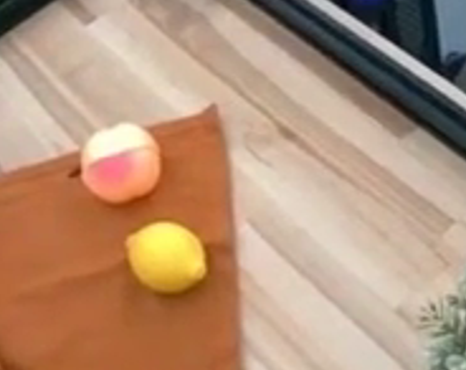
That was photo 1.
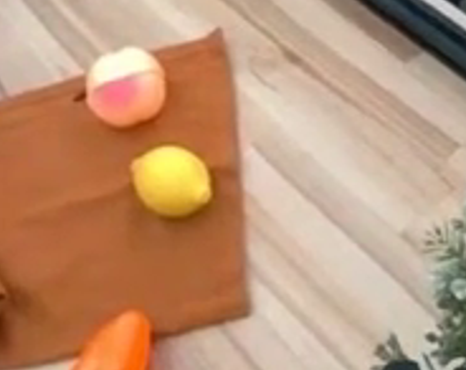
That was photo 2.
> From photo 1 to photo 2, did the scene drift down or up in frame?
up
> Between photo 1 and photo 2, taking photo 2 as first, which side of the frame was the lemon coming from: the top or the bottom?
the top
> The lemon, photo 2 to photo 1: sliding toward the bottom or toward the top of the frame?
toward the bottom
